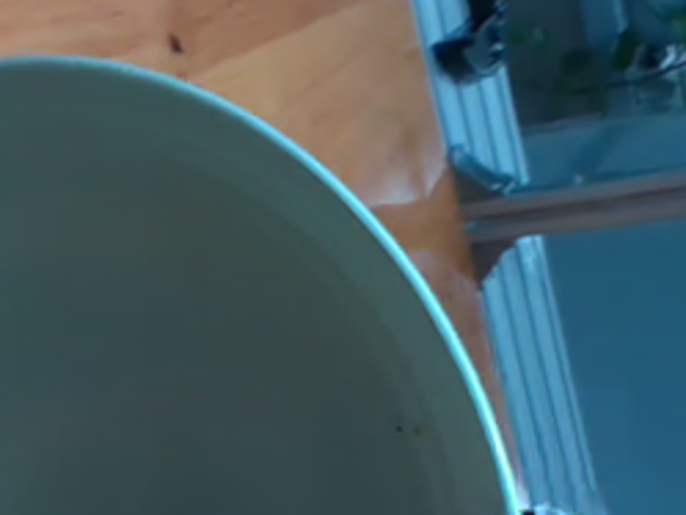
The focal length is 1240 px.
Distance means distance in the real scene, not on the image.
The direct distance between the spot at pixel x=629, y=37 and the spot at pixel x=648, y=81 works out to 10 centimetres.
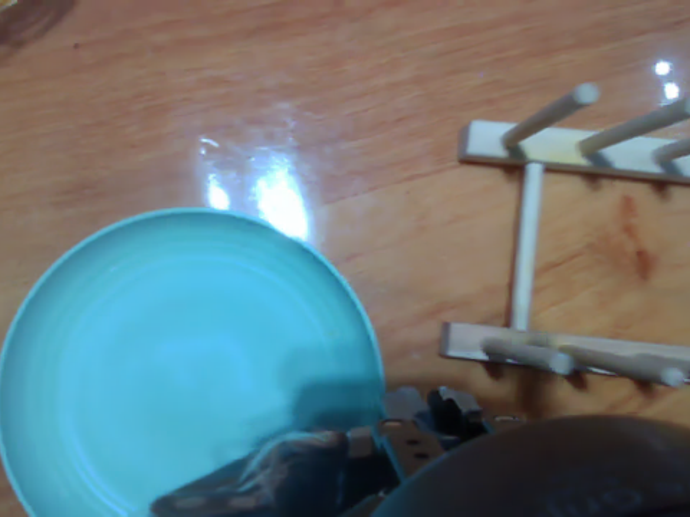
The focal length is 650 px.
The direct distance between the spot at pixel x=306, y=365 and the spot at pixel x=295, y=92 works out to 15 centimetres.
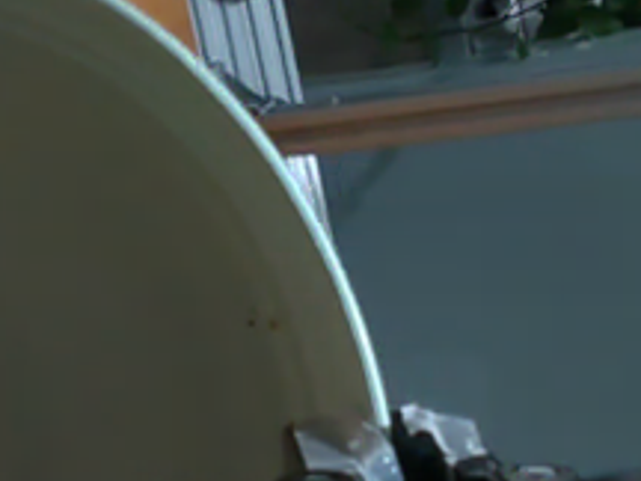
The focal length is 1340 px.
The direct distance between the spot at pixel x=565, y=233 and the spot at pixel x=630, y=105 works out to 132 centimetres.
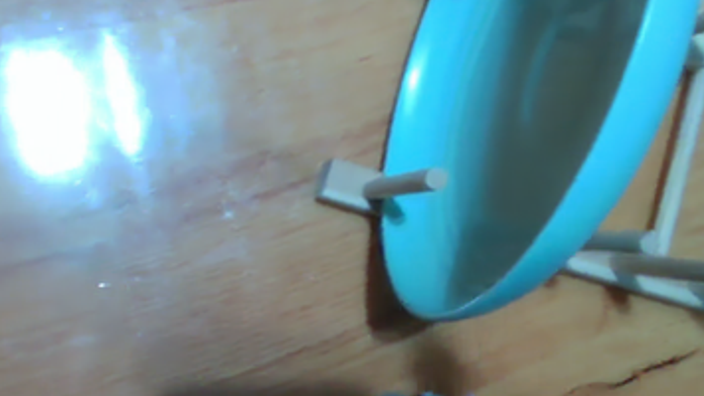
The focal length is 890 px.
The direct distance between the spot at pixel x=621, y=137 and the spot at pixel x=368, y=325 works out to 21 centimetres.
